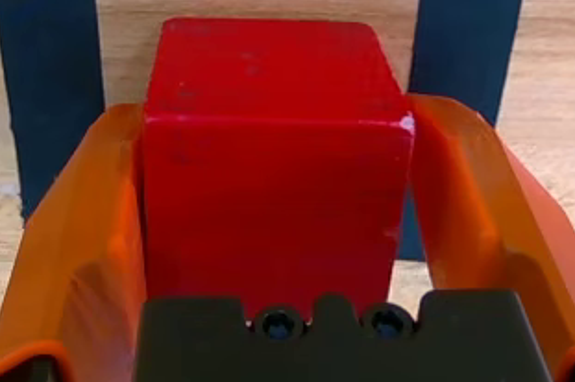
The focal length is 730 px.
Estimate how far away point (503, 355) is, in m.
0.070
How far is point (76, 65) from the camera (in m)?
0.146
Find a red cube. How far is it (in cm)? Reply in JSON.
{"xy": [274, 155], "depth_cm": 10.6}
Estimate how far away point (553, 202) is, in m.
0.106
